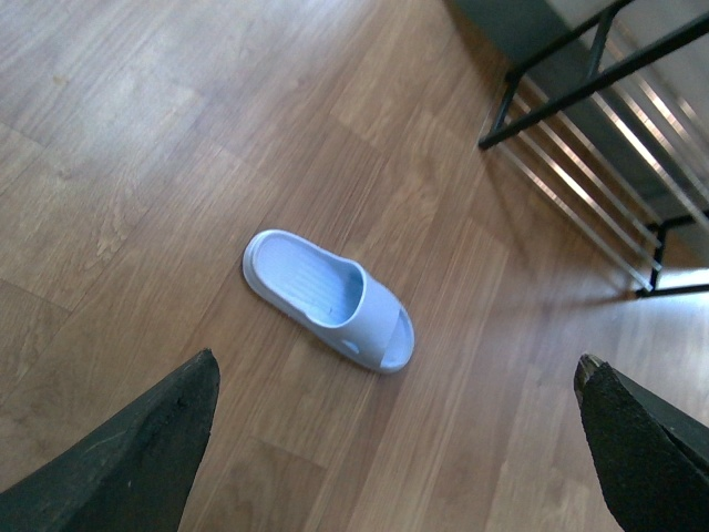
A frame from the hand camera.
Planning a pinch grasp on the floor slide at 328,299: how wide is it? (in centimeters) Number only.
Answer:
9.6
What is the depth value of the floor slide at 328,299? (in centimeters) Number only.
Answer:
53.5
